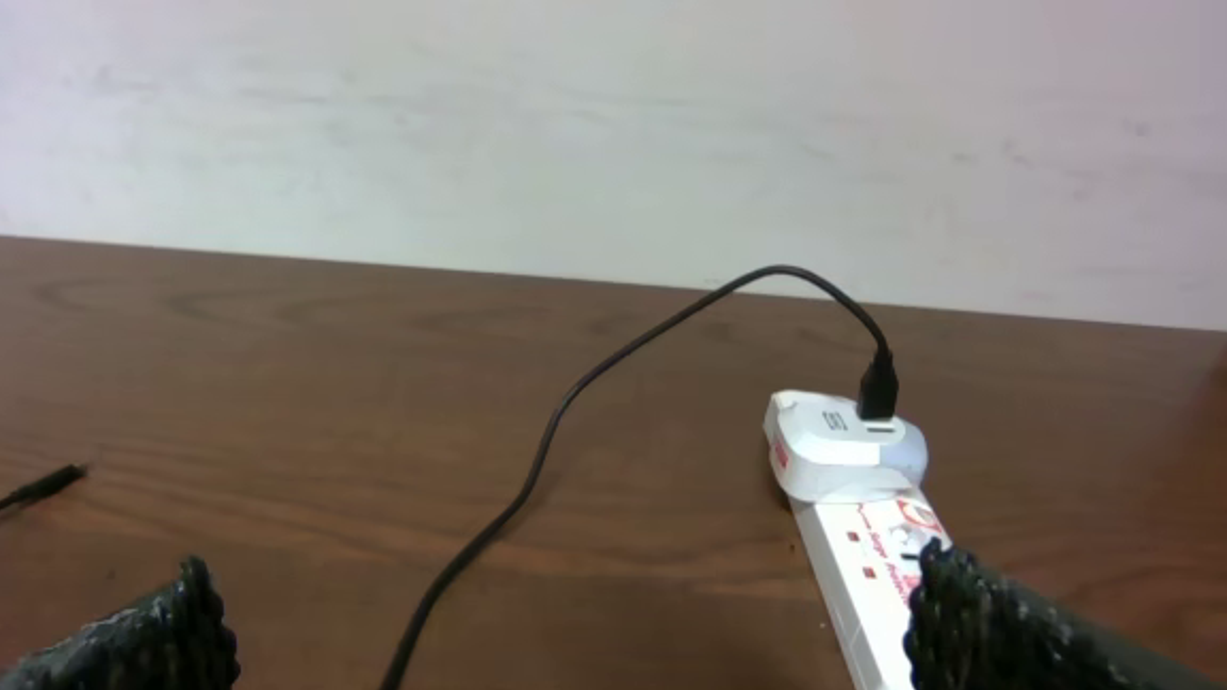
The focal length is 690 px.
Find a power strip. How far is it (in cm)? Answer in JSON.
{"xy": [848, 461], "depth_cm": 32.3}
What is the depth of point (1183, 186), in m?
0.54
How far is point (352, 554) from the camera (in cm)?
32.7
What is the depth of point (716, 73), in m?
0.53
